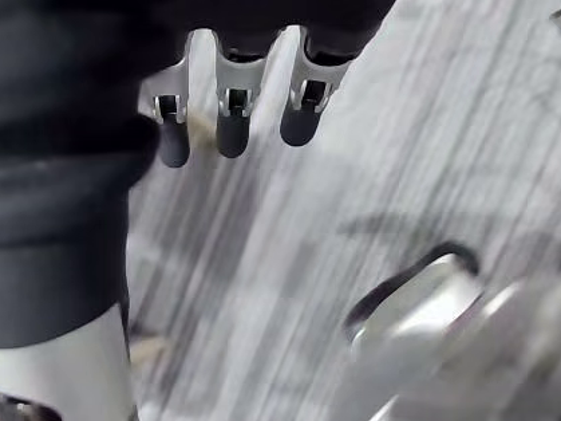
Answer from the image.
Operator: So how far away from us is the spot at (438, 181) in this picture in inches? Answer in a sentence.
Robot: It's 22.9 in away.
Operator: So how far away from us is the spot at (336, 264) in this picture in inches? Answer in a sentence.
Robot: It's 23.5 in away.
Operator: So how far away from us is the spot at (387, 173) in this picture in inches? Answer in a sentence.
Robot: It's 23.0 in away.
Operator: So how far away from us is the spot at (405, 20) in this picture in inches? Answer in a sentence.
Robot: It's 22.4 in away.
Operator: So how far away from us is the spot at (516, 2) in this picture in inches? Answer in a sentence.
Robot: It's 22.4 in away.
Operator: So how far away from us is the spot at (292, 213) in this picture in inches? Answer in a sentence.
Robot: It's 23.6 in away.
